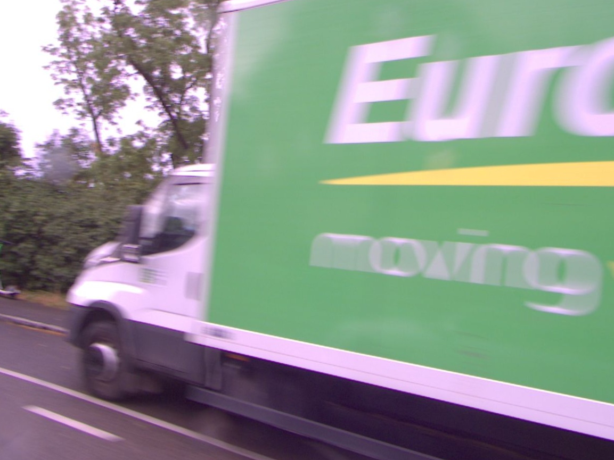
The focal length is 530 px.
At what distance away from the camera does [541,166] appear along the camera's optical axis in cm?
273

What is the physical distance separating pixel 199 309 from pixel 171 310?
2.25 feet

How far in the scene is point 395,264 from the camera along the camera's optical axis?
3104 millimetres

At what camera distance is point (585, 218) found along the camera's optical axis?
8.59 feet

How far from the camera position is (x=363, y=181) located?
3.28 metres

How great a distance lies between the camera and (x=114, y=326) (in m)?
4.99

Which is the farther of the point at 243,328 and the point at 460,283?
the point at 243,328

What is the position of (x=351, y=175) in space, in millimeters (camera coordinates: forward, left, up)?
(3340, -281, 326)

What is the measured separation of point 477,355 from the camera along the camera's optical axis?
2.77 metres

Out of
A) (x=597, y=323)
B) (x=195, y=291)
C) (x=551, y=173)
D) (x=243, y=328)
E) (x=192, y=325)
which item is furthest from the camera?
(x=192, y=325)

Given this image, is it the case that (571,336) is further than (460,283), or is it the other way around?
(460,283)

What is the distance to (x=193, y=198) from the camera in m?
3.88

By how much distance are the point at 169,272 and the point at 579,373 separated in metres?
3.29

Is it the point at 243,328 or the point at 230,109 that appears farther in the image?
the point at 230,109

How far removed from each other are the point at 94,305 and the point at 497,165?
3936 mm

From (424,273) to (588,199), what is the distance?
2.98 feet

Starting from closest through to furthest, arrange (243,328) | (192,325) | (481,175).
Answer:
(481,175)
(243,328)
(192,325)

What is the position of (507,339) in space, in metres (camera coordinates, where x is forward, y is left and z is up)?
(2.70, -1.05, -0.55)

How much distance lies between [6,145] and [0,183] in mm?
1677

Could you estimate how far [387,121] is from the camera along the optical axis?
3253 mm

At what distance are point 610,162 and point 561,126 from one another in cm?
30

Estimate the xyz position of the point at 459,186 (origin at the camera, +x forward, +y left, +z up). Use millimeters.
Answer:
(2967, -859, 231)

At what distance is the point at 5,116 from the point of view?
13782mm
